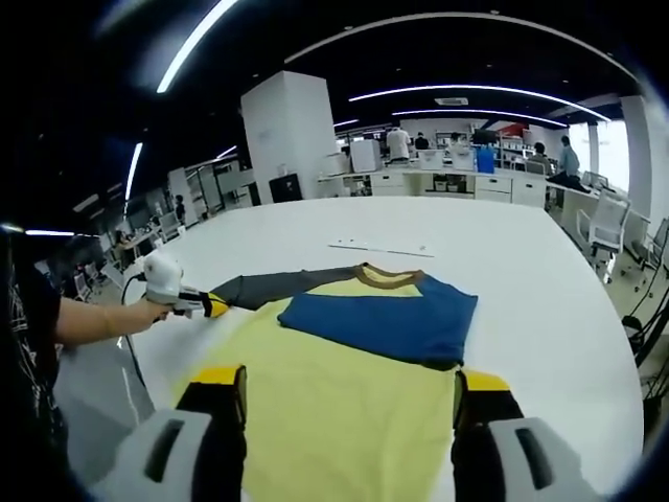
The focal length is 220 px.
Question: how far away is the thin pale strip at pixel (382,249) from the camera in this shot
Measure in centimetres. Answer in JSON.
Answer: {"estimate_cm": 54}

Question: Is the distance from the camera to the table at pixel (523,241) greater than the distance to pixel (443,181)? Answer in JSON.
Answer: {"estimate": false}

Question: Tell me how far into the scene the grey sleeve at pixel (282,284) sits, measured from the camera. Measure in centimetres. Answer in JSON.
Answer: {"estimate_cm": 46}

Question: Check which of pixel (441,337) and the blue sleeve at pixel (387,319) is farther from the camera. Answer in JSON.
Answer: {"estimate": "blue sleeve at pixel (387,319)"}

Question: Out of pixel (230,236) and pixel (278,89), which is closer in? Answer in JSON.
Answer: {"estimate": "pixel (230,236)"}

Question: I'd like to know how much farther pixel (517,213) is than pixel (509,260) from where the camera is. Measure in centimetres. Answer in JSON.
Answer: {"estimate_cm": 24}

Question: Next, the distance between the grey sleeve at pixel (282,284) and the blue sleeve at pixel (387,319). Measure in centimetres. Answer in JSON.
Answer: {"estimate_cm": 24}

